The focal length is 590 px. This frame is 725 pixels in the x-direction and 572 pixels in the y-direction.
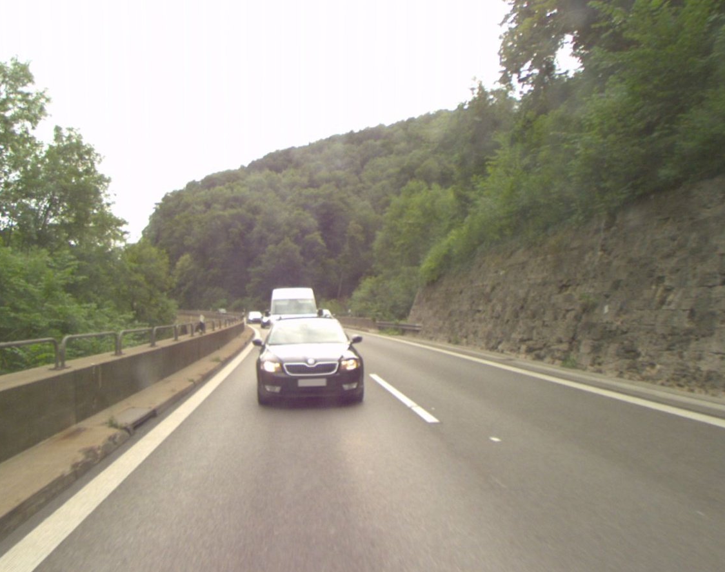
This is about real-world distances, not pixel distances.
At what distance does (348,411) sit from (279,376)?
1610 millimetres

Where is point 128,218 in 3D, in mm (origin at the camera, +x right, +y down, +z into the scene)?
(-15987, -4564, 38256)

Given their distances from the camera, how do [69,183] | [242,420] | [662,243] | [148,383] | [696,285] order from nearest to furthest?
[242,420] → [148,383] → [696,285] → [662,243] → [69,183]

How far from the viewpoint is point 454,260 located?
92.6ft

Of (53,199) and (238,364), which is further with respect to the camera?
(53,199)

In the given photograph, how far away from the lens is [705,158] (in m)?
12.1

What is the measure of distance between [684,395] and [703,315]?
1414 mm

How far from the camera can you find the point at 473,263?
25.6 meters

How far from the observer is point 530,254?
19.8 meters

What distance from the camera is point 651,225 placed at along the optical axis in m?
13.6

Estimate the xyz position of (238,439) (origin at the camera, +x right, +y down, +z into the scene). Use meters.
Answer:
(-1.67, 2.03, 7.47)

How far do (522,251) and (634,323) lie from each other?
815 centimetres

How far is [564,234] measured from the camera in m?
17.6

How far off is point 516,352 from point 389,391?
291 inches

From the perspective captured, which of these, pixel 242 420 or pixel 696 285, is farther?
pixel 696 285

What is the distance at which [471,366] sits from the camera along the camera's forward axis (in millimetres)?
15898

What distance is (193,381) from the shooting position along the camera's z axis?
12.9 meters

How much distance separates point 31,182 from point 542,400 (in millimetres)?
28742

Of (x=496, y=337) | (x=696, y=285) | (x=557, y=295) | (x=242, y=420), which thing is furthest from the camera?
(x=496, y=337)

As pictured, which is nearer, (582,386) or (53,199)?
(582,386)

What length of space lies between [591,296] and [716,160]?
4.04 metres

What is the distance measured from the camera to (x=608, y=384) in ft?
40.4

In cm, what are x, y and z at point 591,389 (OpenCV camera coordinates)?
(413, 194, 1143)
